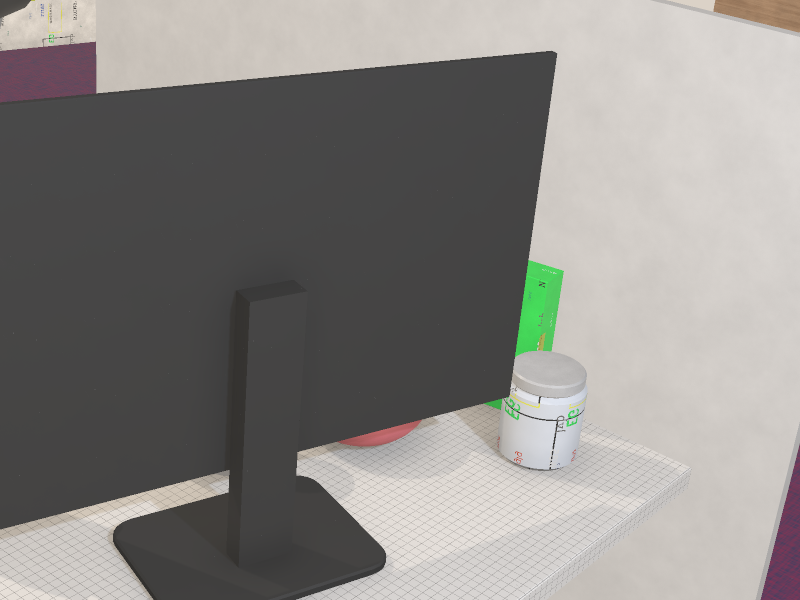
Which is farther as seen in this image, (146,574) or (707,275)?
(707,275)

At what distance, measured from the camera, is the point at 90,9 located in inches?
207.53

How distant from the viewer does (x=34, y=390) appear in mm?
1066

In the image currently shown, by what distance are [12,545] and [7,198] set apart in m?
0.404

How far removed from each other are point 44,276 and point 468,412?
637mm

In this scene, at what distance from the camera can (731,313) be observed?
171.4cm

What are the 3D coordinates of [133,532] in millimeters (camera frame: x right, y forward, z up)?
(-250, 1264, -218)

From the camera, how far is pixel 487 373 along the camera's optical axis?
1.344 metres

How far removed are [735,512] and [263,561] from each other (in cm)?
79.8

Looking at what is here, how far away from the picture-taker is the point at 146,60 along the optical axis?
230.6 cm

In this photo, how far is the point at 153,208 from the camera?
1058 millimetres

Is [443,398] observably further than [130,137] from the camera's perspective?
Yes

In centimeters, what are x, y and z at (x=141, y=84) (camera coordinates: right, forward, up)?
(-44.8, 233.3, 37.3)

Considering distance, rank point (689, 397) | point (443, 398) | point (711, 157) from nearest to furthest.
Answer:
1. point (443, 398)
2. point (711, 157)
3. point (689, 397)

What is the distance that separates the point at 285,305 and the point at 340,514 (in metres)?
0.279

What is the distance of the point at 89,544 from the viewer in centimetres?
125.8

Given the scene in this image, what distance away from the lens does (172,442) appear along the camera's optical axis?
1.163 metres
